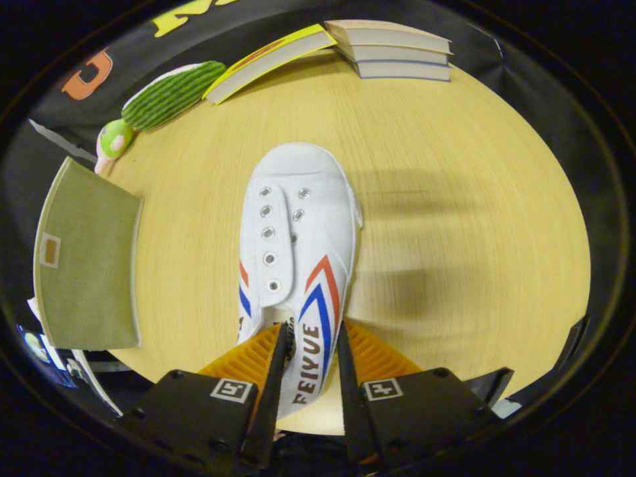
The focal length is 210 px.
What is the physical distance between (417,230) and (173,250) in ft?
0.844

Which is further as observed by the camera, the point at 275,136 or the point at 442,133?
the point at 275,136

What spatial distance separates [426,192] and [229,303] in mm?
201

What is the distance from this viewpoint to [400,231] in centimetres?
15.3

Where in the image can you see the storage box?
(86,265)

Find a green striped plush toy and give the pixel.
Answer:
(165,99)

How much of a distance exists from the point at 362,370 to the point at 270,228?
0.109 meters

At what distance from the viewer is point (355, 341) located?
11.3 cm

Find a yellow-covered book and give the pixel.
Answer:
(271, 59)

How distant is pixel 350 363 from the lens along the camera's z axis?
8.9cm

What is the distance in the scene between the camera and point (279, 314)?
0.445ft

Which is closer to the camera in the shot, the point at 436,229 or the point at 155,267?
the point at 436,229

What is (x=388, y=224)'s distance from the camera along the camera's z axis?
0.157m

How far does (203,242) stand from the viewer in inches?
7.86

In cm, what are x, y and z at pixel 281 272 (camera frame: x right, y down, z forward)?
(-2.2, 2.4, 12.7)

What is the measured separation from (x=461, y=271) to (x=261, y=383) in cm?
15.4

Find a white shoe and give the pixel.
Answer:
[295, 245]

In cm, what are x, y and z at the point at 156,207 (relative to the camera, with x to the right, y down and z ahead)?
(-24.3, -5.5, 25.0)

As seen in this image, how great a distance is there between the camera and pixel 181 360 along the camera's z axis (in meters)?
0.170

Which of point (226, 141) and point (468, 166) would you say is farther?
point (226, 141)

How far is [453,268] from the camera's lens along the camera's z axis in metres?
0.135

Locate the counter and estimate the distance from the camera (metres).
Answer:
(444, 265), 0.138 metres
